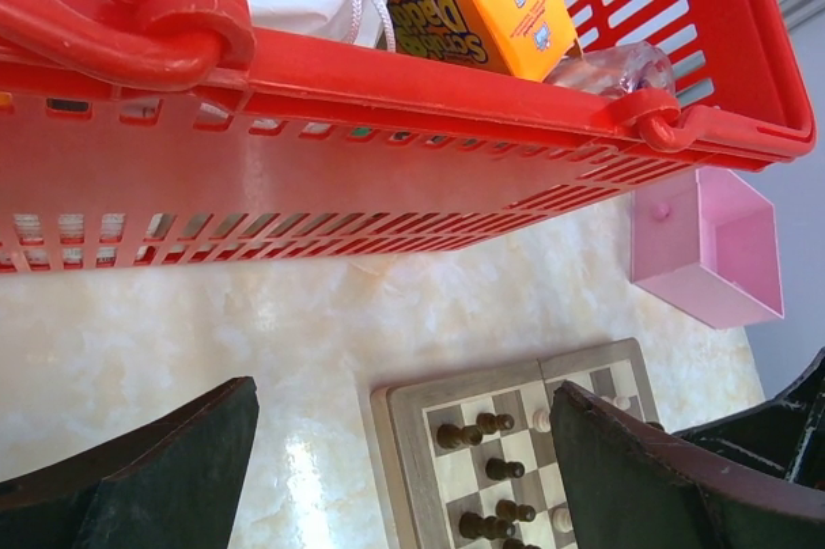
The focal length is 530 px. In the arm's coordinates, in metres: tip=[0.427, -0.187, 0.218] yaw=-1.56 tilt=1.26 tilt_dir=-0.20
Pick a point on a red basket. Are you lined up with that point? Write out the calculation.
Red basket: at (152, 132)
Where the gripper would land if lowered straight down: (223, 452)
Gap right in the picture ≈ -0.072 m
Gap up in the picture ≈ 0.065 m
Picture right, in the arm's axes = (cos(yaw), sin(yaw)) = (cos(-1.56), sin(-1.56)) = (0.011, -1.000)
Picture up, in the arm's axes = (-sin(yaw), cos(yaw)) = (1.000, 0.011)
Move = gap right × picture right + gap up × picture up = -0.072 × (0.011, -1.000) + 0.065 × (1.000, 0.011) = (0.064, 0.073) m
Target = tip + move = (0.427, -0.187) + (0.064, 0.073) = (0.491, -0.114) m
Length of the move = √(0.064² + 0.073²) = 0.097 m
Lined up (within 0.02 m)? 0.097 ≥ 0.02, so no
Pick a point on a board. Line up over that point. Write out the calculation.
Board: at (436, 483)
Where the gripper would land if lowered straight down: (223, 452)
Gap right in the picture ≈ 0.136 m
Gap up in the picture ≈ -0.015 m
Picture right, in the arm's axes = (cos(yaw), sin(yaw)) = (cos(-1.56), sin(-1.56)) = (0.011, -1.000)
Picture up, in the arm's axes = (-sin(yaw), cos(yaw)) = (1.000, 0.011)
Move = gap right × picture right + gap up × picture up = 0.136 × (0.011, -1.000) + (-0.015) × (1.000, 0.011) = (-0.014, -0.136) m
Target = tip + move = (0.427, -0.187) + (-0.014, -0.136) = (0.413, -0.323) m
Length of the move = √((-0.014)² + (-0.136)²) = 0.137 m
Lined up to begin with (within 0.02 m)? 0.137 ≥ 0.02, so no
